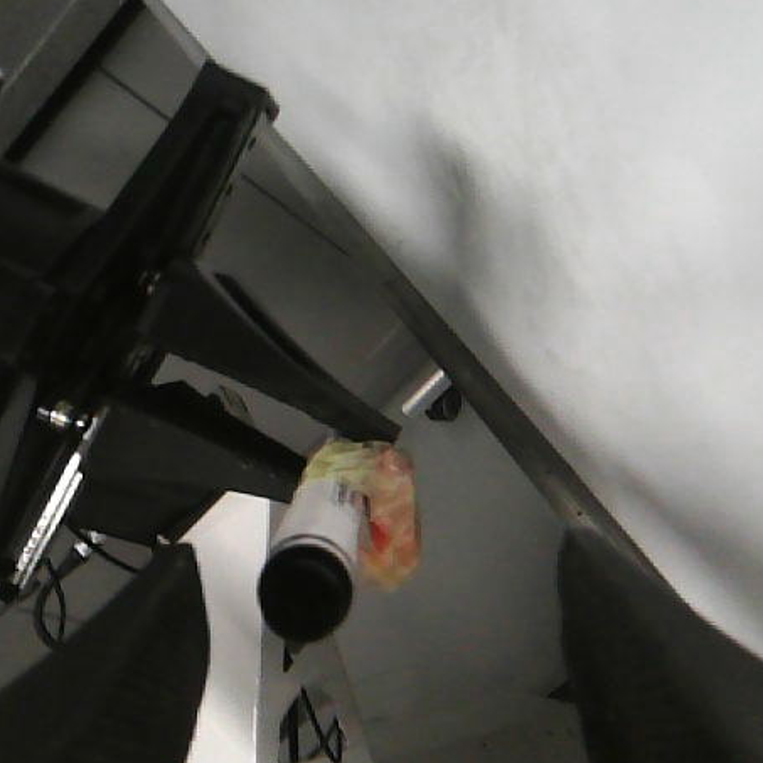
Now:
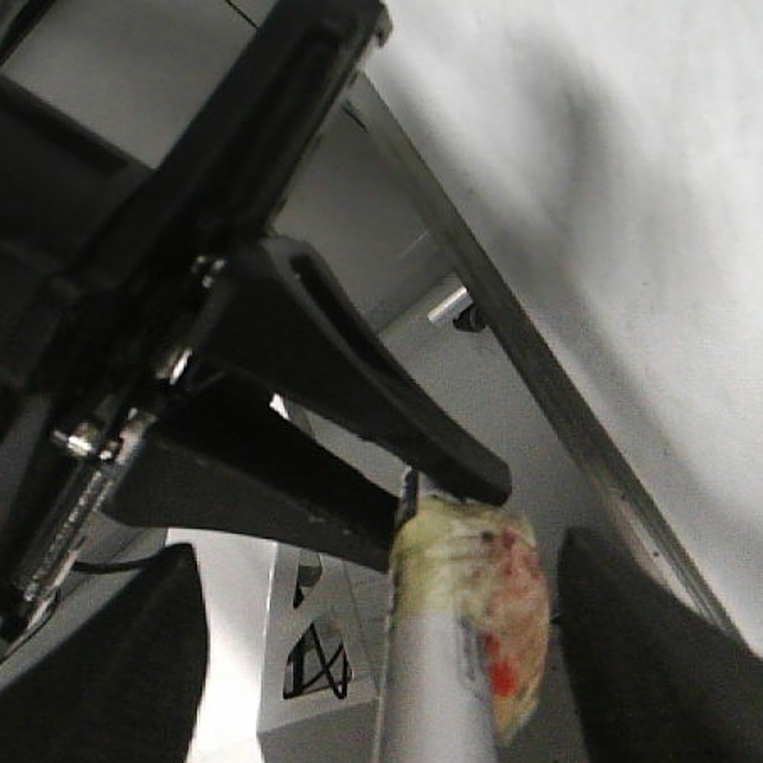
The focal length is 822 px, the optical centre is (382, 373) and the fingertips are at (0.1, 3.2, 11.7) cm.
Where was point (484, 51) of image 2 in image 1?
[383, 134]
